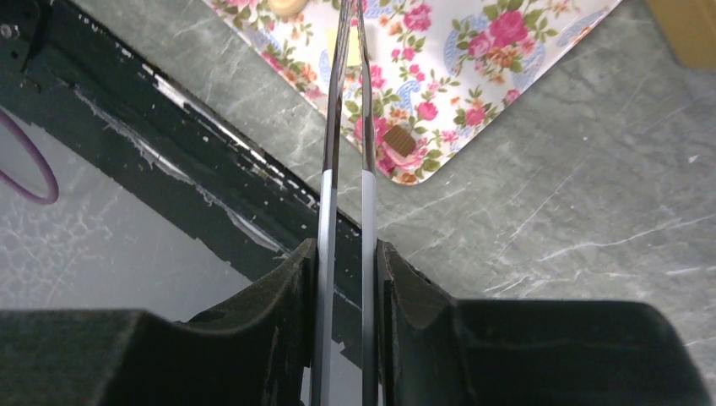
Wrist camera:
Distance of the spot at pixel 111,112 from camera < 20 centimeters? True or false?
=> False
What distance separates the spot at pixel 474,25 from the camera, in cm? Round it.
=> Roughly 26 centimeters
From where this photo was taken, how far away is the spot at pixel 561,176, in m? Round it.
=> Roughly 0.29 meters
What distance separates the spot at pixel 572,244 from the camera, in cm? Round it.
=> Roughly 31 centimeters
